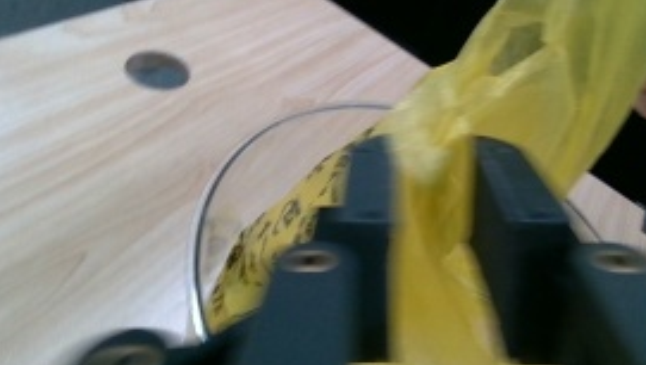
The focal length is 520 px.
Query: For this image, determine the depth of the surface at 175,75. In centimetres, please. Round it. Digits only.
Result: 43
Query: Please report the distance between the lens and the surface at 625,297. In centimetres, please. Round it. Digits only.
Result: 6
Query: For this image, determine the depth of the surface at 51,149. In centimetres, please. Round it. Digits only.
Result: 35
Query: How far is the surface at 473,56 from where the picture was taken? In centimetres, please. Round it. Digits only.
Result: 14
